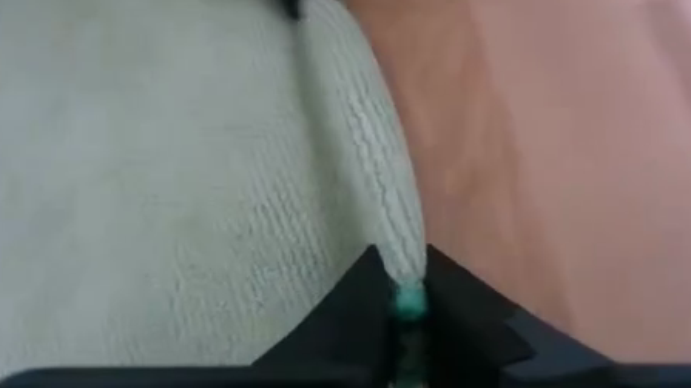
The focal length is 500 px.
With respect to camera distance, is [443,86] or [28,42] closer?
[443,86]

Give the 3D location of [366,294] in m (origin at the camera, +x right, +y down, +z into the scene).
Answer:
(0.003, 0.016, 0.080)

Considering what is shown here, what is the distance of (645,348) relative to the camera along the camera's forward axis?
0.340 feet

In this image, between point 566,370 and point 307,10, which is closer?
point 566,370

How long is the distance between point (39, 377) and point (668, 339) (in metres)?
0.113

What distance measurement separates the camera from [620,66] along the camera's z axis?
123 mm

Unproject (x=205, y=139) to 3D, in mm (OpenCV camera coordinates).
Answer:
(-39, -15, 139)

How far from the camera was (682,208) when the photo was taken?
0.111 meters

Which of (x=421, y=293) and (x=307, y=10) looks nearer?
(x=421, y=293)

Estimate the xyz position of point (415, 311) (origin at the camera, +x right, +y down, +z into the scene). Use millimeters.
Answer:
(12, 21, 89)

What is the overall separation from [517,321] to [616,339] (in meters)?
0.051

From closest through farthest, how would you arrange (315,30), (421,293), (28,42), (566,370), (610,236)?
(566,370) → (421,293) → (610,236) → (315,30) → (28,42)

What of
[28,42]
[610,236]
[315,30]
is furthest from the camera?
[28,42]

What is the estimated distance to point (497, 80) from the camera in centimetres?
12.7

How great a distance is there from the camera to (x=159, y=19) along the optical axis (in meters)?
0.154

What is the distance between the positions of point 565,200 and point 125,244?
0.368 feet

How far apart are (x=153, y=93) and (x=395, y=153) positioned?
77mm

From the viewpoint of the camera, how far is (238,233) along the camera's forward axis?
0.422ft

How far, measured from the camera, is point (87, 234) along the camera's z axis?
0.137 metres

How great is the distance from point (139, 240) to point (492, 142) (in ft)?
0.313

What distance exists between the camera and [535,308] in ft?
0.359

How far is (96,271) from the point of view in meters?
0.133

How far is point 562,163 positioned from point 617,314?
36 mm
